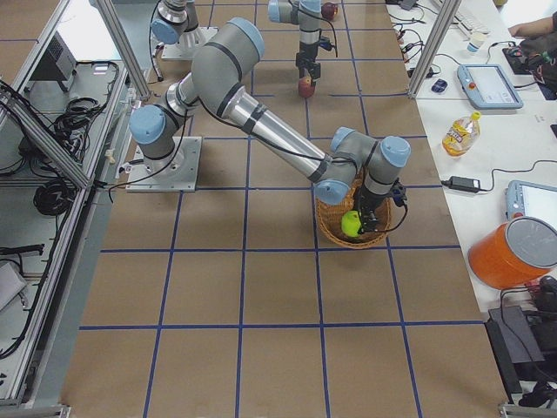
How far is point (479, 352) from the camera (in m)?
0.905
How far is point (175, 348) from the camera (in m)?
0.920
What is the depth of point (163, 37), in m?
1.370
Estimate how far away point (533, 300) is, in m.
1.042
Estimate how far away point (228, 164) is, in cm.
123.9
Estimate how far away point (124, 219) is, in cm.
112.2
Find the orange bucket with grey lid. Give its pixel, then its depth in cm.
(520, 251), 92.0 cm
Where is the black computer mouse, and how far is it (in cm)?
(440, 85), 153.3 cm
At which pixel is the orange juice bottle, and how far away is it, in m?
(462, 136), 1.262 m
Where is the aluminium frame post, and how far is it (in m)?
(446, 19), 1.106 m
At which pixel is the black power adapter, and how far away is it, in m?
(462, 184), 1.256 m
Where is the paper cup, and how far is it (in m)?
(477, 38), 1.630 m
